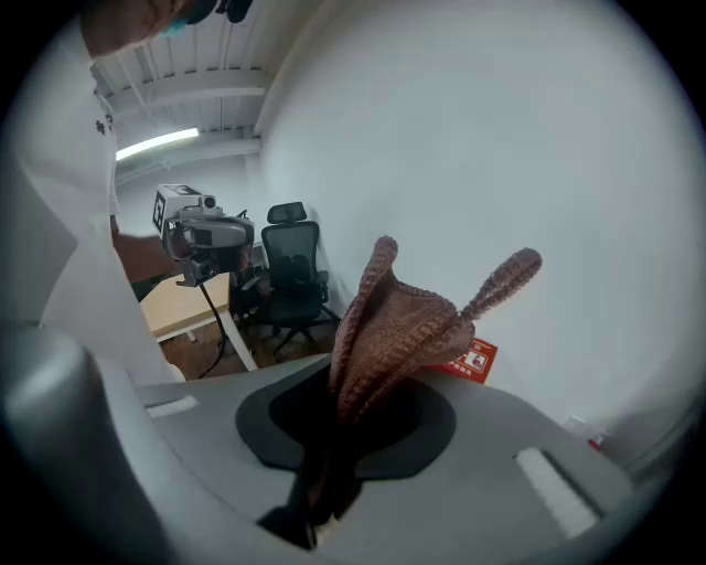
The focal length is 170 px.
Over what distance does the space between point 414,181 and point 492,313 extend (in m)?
0.56

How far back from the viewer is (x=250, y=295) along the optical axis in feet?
3.73

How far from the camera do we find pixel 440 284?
0.61 meters

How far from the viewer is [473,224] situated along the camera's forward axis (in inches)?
17.93

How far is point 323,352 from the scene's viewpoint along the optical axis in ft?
3.85

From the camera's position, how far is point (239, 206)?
247.8cm

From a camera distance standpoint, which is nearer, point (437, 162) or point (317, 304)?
point (437, 162)

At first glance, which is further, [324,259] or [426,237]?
[324,259]

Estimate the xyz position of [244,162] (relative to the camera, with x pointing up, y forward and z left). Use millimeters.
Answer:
(2028, 2244, 1886)

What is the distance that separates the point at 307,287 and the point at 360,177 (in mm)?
861

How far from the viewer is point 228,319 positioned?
635mm

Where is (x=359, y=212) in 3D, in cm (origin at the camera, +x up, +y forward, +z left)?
(35.7, 85.2, -3.2)

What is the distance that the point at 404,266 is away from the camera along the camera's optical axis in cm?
73.5

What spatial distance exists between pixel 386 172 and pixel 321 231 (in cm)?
68.5

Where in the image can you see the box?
[471, 361]

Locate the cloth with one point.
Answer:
(396, 326)

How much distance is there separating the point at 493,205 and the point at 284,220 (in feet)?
4.23

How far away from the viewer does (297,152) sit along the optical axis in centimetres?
115.5

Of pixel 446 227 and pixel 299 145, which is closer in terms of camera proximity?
pixel 446 227
